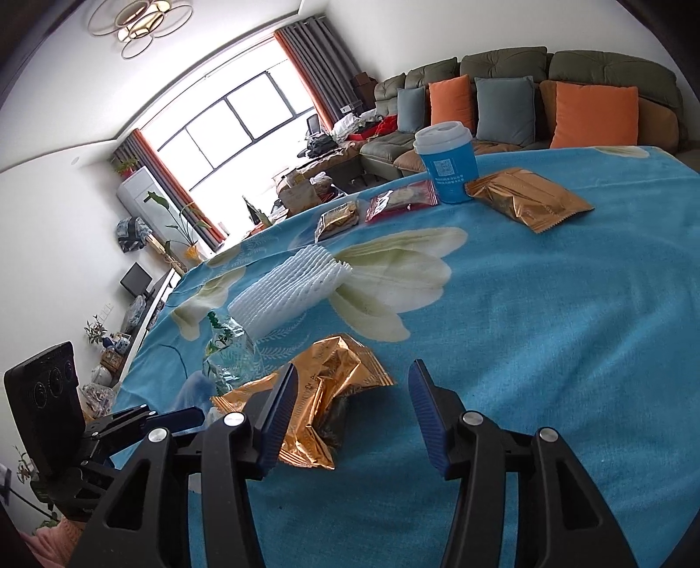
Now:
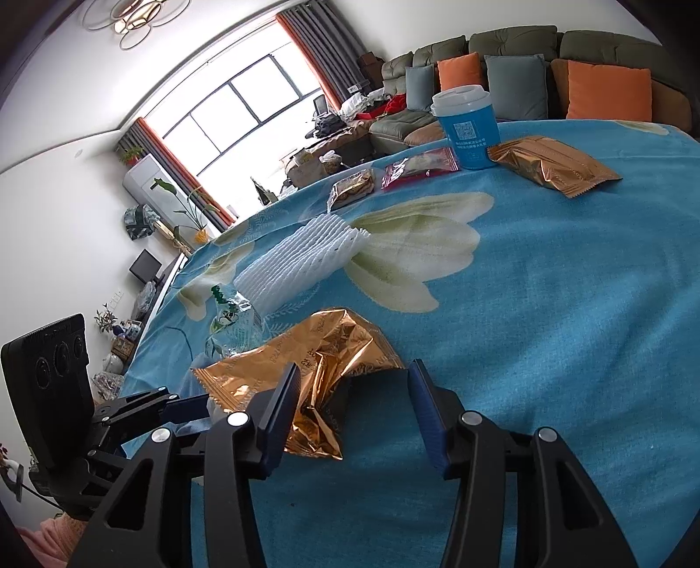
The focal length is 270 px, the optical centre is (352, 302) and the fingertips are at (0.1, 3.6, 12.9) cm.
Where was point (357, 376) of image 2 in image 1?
[348, 396]
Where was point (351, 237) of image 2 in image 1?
[335, 271]
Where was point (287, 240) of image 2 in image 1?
[277, 270]
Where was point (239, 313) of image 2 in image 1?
[233, 338]
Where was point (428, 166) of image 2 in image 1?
[410, 200]
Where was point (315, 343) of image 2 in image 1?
[316, 369]
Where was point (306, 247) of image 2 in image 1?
[294, 277]
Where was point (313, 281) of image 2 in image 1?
[300, 310]
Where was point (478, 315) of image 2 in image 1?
[444, 344]
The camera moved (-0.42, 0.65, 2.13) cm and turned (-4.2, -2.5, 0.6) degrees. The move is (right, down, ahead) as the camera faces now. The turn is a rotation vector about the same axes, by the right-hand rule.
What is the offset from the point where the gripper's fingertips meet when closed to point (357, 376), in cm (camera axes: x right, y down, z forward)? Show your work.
Same point in image 1: (348, 396)
Lens distortion: small
With the camera's turn undone = (348, 396) rotated by (4.2, 2.5, -0.6) degrees = (361, 374)
Disparity in x = 361 - 357 = 4 px, too small to triangulate
Depth ≈ 13.8 cm
Right of the camera = (x - centre x) · depth / focal length = (357 - 352) · 13.8 / 270 = 0.3 cm
Down from the camera = (y - centre y) · depth / focal length = (376 - 302) · 13.8 / 270 = 3.8 cm
Offset = (right, down, depth) - fingertips = (0.3, 3.8, 13.8) - (0.1, 3.6, 12.9) = (0.2, 0.2, 0.9) cm
Between the fingers? maybe
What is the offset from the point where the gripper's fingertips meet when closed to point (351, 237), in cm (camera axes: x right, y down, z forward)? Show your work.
Same point in image 1: (335, 271)
Lens distortion: too large to triangulate
Depth ≈ 18.8 cm
Right of the camera = (x - centre x) · depth / focal length = (351 - 352) · 18.8 / 270 = -0.1 cm
Down from the camera = (y - centre y) · depth / focal length = (237 - 302) · 18.8 / 270 = -4.5 cm
Offset = (right, down, depth) - fingertips = (-0.1, -4.5, 18.8) - (0.1, 3.6, 12.9) = (-0.2, -8.1, 5.9) cm
Between the fingers? no
